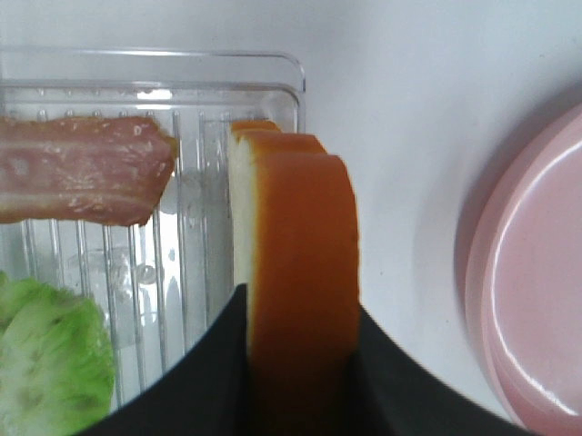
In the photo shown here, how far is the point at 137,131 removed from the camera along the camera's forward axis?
0.196 m

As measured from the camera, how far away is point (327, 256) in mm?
77

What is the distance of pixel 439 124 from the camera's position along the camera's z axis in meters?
0.224

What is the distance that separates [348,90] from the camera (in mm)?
214

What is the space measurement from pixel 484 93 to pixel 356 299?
0.182 m

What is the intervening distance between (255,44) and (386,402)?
0.172m

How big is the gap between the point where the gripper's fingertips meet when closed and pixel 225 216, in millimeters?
101

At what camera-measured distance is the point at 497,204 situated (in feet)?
0.708

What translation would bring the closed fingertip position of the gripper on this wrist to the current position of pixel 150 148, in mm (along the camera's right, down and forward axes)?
(-61, -53, 76)

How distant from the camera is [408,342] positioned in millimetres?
244

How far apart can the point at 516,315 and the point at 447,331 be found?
3.7cm

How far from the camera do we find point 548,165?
0.746ft

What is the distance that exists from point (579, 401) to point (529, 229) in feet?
0.364

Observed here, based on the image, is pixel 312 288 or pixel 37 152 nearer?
pixel 312 288

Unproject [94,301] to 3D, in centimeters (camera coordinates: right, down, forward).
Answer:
(-9.1, 4.8, 21.1)

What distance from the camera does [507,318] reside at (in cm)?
24.2

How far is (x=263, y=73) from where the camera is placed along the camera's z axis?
206mm

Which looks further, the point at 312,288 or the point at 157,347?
the point at 157,347

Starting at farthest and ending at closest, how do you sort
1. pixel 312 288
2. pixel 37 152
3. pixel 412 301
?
pixel 412 301 > pixel 37 152 > pixel 312 288

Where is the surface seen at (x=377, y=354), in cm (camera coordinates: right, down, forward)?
(1.6, 2.9, 8.3)

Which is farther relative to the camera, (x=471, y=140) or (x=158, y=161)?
(x=471, y=140)

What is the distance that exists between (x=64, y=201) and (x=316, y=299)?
15.6 cm

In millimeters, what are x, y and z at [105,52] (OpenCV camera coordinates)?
(-79, -63, 194)

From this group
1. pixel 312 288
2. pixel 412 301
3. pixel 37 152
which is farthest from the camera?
pixel 412 301

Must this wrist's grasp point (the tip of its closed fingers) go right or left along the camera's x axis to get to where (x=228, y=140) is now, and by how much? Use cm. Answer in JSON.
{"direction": "left", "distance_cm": 2.7}

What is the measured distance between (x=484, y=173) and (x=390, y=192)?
0.051 meters

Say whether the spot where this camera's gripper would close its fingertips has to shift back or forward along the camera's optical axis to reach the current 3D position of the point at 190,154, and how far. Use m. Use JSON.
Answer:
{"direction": "forward", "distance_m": 0.085}
